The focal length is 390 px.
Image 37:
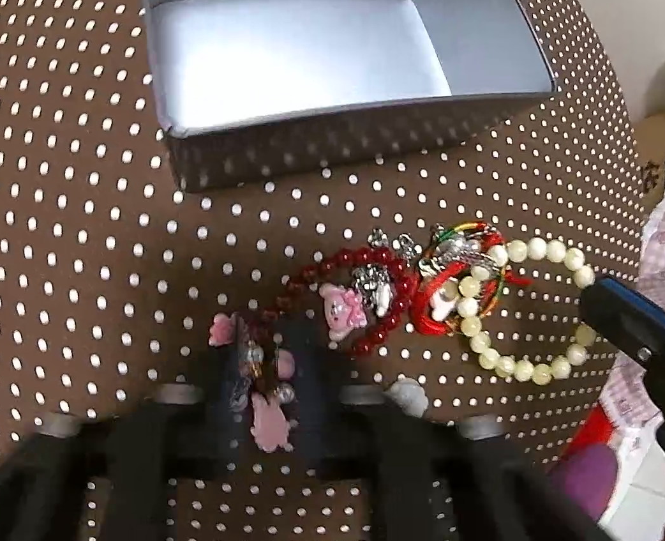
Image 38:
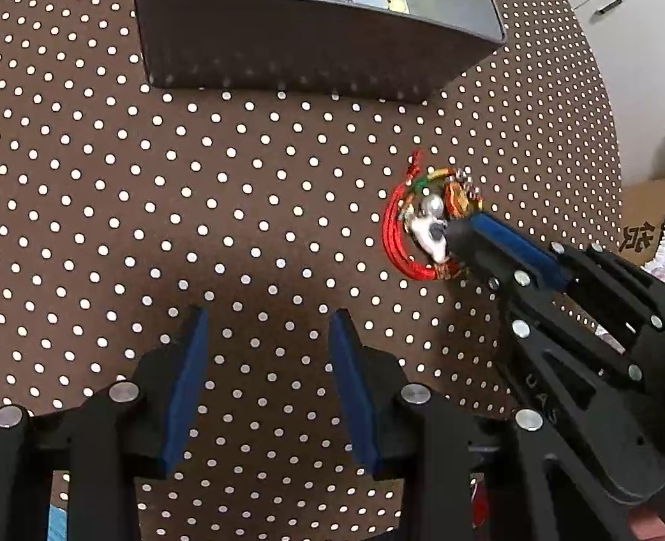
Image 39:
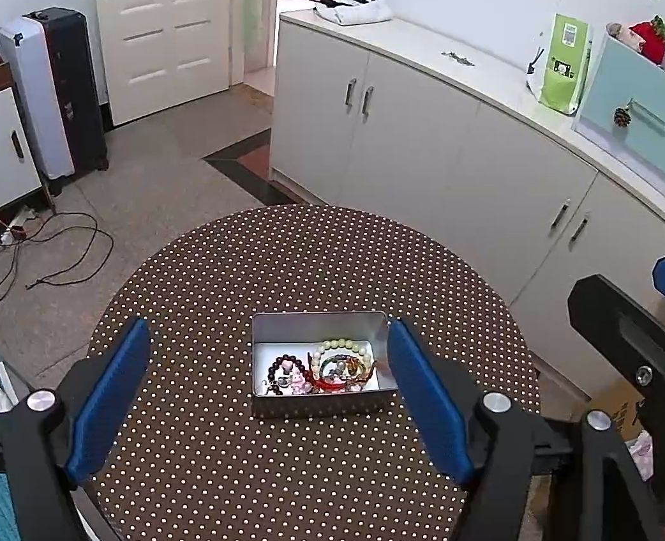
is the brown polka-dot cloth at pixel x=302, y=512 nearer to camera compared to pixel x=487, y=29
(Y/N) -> Y.
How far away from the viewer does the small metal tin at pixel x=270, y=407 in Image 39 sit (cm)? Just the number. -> 34
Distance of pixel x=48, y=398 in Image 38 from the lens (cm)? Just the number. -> 15
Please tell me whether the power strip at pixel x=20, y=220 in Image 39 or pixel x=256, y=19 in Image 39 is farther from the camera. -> pixel x=256, y=19 in Image 39
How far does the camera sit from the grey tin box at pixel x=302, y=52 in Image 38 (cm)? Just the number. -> 16
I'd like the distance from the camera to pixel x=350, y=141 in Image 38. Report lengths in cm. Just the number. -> 20
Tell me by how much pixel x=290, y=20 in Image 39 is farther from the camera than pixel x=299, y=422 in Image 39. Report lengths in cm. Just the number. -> 73
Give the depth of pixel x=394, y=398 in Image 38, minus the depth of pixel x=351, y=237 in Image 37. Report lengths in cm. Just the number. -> -7
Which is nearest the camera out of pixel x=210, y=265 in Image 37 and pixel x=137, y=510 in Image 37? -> pixel x=137, y=510 in Image 37
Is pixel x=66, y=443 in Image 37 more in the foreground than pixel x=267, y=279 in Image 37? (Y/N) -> Y.
